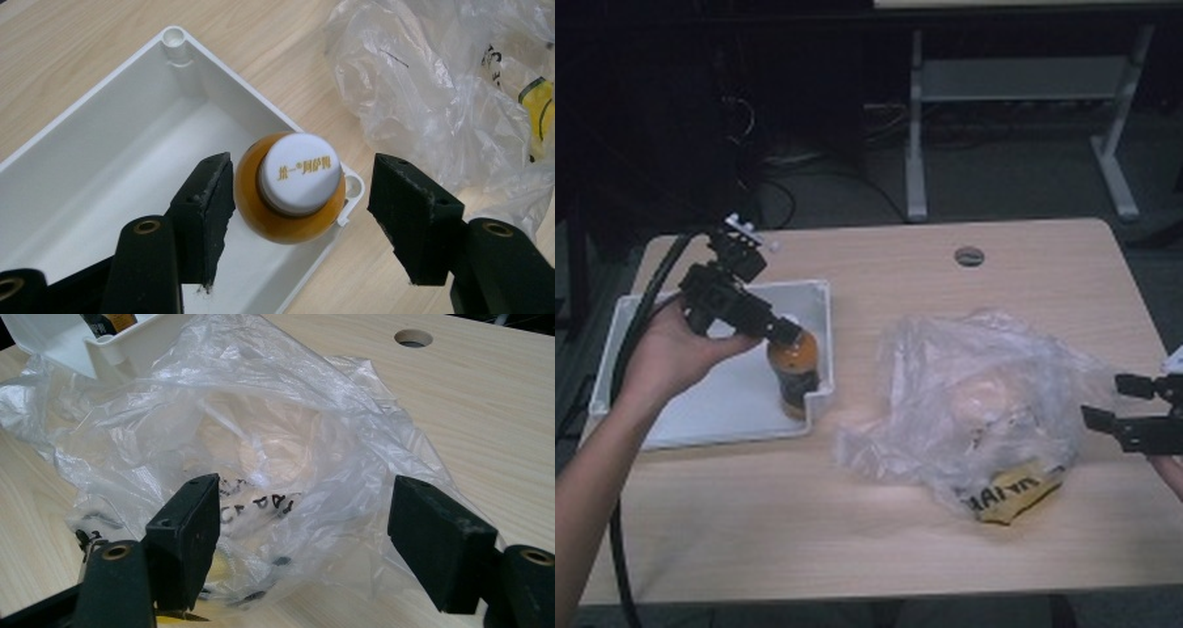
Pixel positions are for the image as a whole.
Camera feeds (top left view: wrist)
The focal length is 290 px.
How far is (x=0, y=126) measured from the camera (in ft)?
0.886

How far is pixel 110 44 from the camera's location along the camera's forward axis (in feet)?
0.978

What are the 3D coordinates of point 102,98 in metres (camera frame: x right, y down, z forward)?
(-0.130, -0.044, 0.210)

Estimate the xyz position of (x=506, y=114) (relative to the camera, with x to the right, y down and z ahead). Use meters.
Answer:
(0.182, -0.034, 0.224)

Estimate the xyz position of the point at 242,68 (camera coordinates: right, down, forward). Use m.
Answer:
(-0.037, -0.095, 0.303)

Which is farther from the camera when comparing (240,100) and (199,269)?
(240,100)

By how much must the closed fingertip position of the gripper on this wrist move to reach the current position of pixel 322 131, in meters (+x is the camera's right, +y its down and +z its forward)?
(0.037, -0.034, 0.179)

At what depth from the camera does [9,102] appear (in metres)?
0.276

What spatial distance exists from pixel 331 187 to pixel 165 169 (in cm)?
20.7

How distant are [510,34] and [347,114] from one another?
19.9cm

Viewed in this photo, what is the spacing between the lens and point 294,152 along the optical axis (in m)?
0.108

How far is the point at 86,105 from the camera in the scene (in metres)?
0.203

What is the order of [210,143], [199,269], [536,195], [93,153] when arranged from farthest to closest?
[210,143]
[93,153]
[536,195]
[199,269]

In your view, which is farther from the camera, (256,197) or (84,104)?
(84,104)

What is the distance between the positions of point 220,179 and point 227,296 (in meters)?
0.203

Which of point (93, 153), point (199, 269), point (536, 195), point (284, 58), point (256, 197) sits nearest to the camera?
point (199, 269)

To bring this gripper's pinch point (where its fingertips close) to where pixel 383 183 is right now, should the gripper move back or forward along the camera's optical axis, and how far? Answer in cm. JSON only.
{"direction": "back", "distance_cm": 2.0}

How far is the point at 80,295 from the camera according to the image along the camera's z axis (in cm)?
6.1

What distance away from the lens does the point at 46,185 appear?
22.1cm

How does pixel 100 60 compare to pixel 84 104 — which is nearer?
pixel 84 104

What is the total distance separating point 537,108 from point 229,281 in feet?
1.180

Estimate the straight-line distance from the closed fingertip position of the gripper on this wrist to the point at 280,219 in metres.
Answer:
0.029

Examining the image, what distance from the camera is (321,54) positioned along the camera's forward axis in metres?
0.313

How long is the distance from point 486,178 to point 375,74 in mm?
119

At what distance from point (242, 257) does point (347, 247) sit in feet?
0.321

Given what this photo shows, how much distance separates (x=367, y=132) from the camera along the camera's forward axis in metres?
0.250

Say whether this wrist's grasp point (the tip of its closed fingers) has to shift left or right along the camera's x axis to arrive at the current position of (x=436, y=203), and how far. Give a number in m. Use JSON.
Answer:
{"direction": "right", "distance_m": 0.030}
